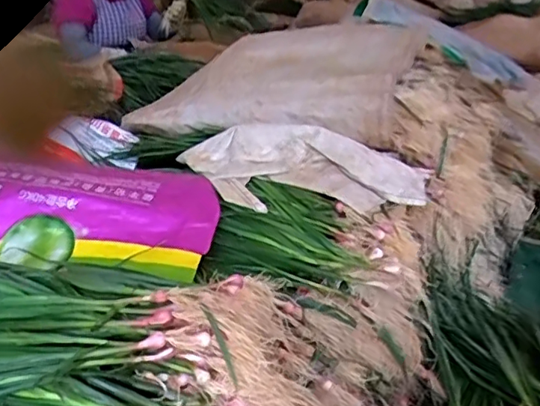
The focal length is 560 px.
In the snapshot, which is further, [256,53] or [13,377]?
[256,53]

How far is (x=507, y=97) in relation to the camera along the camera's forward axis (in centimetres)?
157.0

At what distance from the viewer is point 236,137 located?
1016 mm

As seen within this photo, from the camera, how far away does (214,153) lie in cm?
101.1

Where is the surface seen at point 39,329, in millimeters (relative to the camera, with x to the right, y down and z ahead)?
(-224, 122, 547)

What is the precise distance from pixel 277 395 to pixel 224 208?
37.8cm

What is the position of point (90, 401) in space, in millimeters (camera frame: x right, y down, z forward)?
(-163, 181, 512)

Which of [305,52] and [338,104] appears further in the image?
[305,52]

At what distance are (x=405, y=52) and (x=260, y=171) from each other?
0.340 meters

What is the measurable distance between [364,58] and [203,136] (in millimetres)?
339

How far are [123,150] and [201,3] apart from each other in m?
1.188

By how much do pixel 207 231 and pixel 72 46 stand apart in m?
1.606

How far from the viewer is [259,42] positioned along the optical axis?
1090 millimetres

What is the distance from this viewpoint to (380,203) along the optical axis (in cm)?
88.8

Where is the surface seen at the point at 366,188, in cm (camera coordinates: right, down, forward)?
(15.4, -2.3, 89.6)

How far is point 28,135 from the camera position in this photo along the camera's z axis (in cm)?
111.9

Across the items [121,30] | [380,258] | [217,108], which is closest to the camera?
[380,258]

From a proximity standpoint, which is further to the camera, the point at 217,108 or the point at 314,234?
the point at 217,108

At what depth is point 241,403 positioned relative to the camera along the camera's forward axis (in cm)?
54.3

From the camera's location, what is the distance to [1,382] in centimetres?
50.5

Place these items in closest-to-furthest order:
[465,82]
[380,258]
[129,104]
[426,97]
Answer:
[380,258] → [426,97] → [465,82] → [129,104]

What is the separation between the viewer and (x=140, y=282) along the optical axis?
0.623 meters

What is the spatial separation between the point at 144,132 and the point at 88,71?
289mm
